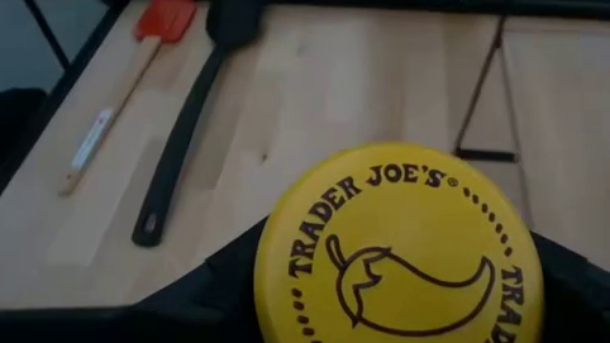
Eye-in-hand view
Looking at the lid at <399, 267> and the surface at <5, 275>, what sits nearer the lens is the lid at <399, 267>.
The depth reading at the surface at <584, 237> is 0.181 m.
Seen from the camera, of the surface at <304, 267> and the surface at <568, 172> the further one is the surface at <568, 172>.
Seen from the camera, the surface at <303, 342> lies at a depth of 0.062 m.
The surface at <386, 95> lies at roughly 0.438 m from the camera.
